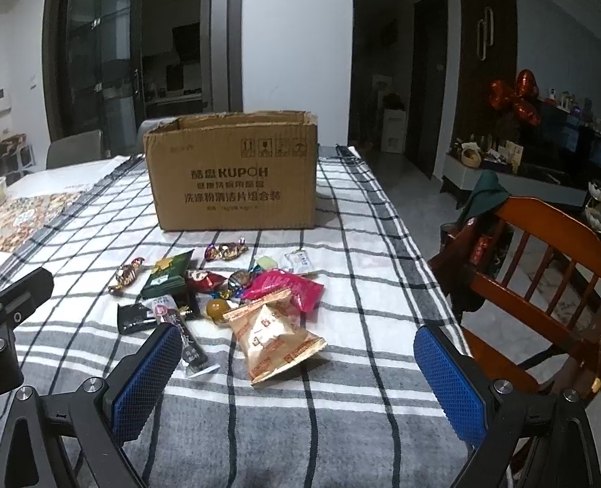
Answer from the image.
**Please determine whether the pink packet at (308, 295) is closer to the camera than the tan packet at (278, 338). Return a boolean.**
False

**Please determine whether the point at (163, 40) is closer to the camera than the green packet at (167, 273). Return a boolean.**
False

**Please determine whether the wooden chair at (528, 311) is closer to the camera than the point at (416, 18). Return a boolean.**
True

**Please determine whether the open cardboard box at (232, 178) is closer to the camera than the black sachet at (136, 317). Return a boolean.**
False

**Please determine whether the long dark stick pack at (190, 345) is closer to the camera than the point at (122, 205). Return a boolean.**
True

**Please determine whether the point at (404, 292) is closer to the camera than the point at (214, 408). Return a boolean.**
False

